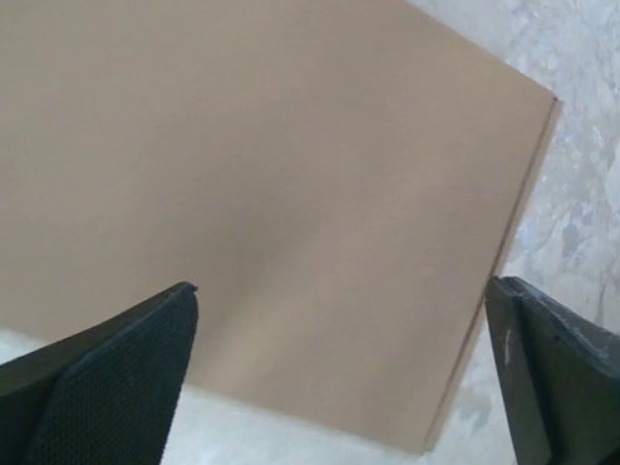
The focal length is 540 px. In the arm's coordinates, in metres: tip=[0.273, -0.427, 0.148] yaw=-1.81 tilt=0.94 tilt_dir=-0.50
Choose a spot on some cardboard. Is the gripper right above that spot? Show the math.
Cardboard: pixel (153, 108)
Spot straight below the gripper: (295, 267)
Error right in the image ≈ -0.054 m
Error up in the image ≈ 0.059 m
Image right, in the arm's axes = (cos(yaw), sin(yaw)) = (cos(-1.81), sin(-1.81)) = (-0.237, -0.972)
Image up, in the arm's axes = (-sin(yaw), cos(yaw)) = (0.972, -0.237)
Move = error right · image right + error up · image up = -0.054 · (-0.237, -0.972) + 0.059 · (0.972, -0.237) = (0.070, 0.039) m
Goal = tip + move = (0.273, -0.427) + (0.070, 0.039) = (0.343, -0.388) m
Distance to move = √(0.070² + 0.039²) = 0.080 m
Lined up (within 0.02 m)? 0.080 ≥ 0.02, so no
